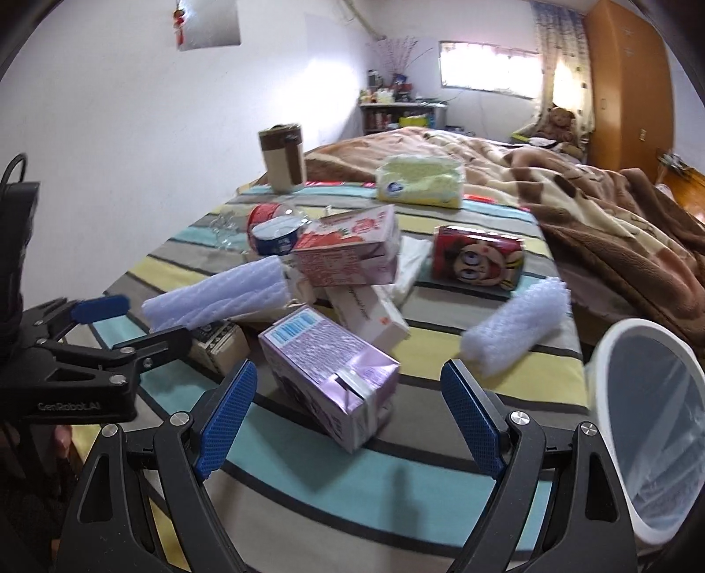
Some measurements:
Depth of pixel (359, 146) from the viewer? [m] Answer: It's about 0.850 metres away.
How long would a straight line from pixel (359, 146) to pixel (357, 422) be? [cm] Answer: Looks like 93.1 centimetres.
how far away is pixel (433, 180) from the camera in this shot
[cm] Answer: Depth: 36.2 centimetres.
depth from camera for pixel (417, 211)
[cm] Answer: That's 36.9 centimetres.
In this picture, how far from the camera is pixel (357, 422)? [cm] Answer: 11.2 centimetres.
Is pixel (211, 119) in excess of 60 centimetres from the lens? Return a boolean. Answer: True
